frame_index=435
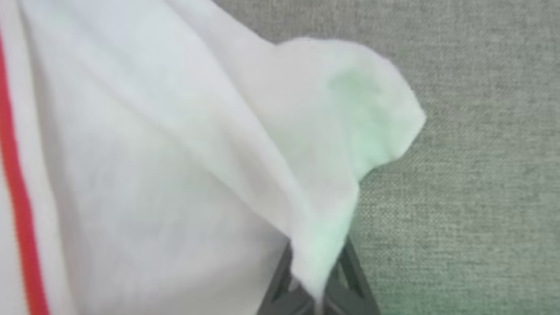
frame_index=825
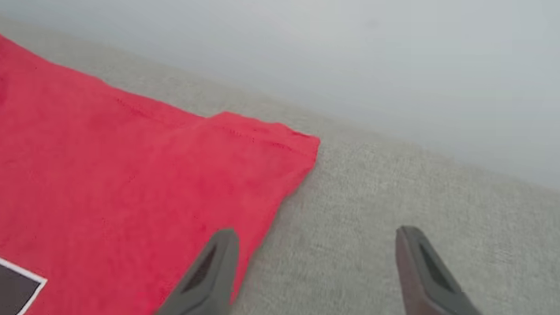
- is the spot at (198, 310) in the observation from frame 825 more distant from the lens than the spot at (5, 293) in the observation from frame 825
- no
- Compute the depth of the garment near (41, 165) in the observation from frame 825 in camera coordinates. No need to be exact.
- Maybe 26 centimetres.
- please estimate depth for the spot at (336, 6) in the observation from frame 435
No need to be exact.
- I'd estimate 11 centimetres.
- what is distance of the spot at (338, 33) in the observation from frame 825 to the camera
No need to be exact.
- I'd estimate 39 centimetres.
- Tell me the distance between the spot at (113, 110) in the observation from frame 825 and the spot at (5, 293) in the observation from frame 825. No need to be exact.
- The distance is about 14 centimetres.
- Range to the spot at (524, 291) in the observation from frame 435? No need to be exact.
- 9 centimetres, roughly.
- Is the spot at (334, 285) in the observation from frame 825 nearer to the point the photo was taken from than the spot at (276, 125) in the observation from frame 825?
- yes
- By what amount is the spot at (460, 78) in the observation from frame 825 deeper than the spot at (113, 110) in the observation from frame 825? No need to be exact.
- 9 centimetres, approximately.
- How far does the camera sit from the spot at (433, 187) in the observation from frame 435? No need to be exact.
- 10 centimetres from the camera.
